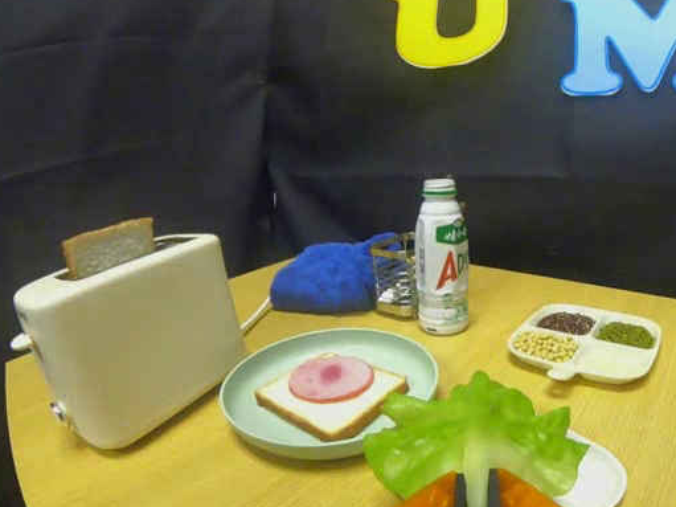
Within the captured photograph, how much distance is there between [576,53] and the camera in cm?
61.8

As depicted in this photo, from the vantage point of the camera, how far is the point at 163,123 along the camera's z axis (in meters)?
1.055

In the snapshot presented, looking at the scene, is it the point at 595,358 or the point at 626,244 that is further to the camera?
the point at 626,244

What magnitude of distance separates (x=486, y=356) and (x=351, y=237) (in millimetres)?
689

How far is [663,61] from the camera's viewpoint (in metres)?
0.508

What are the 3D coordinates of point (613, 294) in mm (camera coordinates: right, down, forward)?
(403, 63, 545)

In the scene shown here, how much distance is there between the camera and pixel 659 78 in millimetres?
522

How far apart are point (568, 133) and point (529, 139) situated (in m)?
0.076

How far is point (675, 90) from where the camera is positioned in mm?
507

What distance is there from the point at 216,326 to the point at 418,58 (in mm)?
754

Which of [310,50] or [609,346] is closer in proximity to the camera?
[609,346]

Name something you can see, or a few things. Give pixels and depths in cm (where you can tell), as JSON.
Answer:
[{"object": "leafy greens", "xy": [476, 433]}, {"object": "pale green plate", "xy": [257, 395], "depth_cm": 39.1}, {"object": "blue mitt-like cloth", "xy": [330, 278], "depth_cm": 61.9}, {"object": "white bottle", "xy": [442, 264], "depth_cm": 47.9}, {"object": "divided white dish", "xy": [594, 362], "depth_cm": 35.8}, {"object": "cream toaster", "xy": [135, 340], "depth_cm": 35.6}]

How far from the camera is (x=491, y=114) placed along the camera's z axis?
76.5 centimetres

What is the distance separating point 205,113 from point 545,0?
89.0 centimetres

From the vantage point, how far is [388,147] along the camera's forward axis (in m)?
0.951

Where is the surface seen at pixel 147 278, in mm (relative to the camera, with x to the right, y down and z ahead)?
(-176, 19, 368)

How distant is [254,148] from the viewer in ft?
4.086

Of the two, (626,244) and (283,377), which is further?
(626,244)
